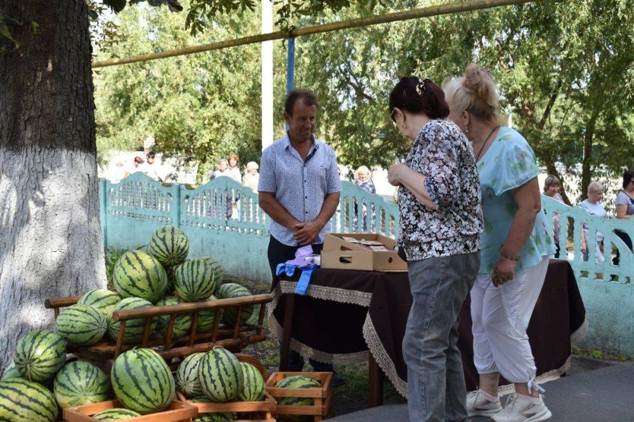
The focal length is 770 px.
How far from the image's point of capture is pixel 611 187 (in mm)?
17625

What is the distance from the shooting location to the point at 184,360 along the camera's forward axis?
14.6 ft

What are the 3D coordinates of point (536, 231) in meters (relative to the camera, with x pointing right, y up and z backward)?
(1.24, -0.11, -4.36)

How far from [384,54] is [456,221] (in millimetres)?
15228

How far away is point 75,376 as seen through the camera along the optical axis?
4.07 metres

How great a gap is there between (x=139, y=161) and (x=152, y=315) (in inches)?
682

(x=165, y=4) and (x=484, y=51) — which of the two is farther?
(x=484, y=51)

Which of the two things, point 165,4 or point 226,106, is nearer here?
point 165,4

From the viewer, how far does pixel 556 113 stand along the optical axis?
59.3 ft

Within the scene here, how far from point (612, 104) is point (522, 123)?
3471 millimetres

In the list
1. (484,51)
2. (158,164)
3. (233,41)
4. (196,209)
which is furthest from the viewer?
(158,164)

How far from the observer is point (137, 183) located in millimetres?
14359

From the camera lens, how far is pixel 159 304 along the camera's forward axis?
448cm

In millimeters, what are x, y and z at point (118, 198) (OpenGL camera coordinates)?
(-3900, 249, -15133)

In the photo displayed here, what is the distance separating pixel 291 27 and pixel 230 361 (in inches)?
175

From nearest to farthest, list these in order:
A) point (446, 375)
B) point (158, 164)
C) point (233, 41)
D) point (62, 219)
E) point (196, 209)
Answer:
point (446, 375), point (62, 219), point (233, 41), point (196, 209), point (158, 164)

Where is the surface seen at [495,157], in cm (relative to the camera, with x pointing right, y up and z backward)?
(98, 29, -421)

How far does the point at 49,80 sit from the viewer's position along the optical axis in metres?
5.49

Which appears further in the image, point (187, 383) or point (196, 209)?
point (196, 209)

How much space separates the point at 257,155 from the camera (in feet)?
89.9

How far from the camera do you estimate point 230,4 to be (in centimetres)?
747

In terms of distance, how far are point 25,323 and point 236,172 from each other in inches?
483

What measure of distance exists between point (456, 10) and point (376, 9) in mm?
12424
